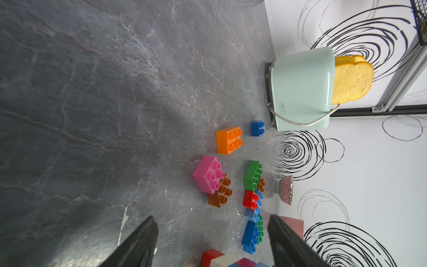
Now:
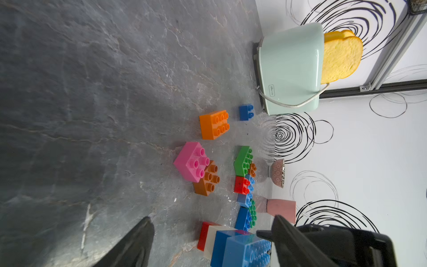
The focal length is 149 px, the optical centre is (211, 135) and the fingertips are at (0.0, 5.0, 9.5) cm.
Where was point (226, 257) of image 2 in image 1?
out of view
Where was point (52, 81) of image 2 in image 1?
[111, 105]
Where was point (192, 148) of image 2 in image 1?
[209, 162]
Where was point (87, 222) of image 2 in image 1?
[123, 222]
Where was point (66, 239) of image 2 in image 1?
[108, 235]
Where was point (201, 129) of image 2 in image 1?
[217, 144]
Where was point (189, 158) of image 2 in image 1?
[207, 170]
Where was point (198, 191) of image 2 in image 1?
[212, 202]
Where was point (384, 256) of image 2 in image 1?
out of view
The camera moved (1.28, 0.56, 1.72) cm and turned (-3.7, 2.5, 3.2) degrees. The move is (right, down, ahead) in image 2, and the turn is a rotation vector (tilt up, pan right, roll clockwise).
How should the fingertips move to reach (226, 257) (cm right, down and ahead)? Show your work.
Match in image 1: out of view, so can't triangulate
Depth ≈ 14.1 cm
Right of the camera ≈ 1.4 cm
Down from the camera ≈ 10.8 cm
Offset = (right, down, depth) - fingertips = (1.4, 10.8, 14.1) - (0.0, 5.0, 9.5) = (1.4, 5.8, 4.6) cm
Would the fingertips close on that exact spot? no
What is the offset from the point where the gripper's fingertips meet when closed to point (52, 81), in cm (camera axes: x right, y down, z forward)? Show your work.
Match in image 1: (111, 105)
Lens distortion: small
Corrected for the turn = (111, 105) rotated by (3.7, -2.5, -3.2) degrees = (98, 100)
Shift in x = 98 - 52 = 46 px
Pixels from centre = 98 - 211 = -113 px
Depth = (focal length * move right - pixels from centre * move ahead) / shift = (149 * 1.28 - (-113) * 1.72) / 46 = (190.72 - (-194.36)) / 46 = 385.08 / 46 = 8.4 cm
Right of the camera ≈ -8.9 cm
Down from the camera ≈ -2.8 cm
Offset = (right, down, depth) - fingertips = (-8.9, -2.8, 8.4) - (0.0, 5.0, 9.5) = (-8.9, -7.8, -1.1) cm
Would the fingertips close on that exact spot? no
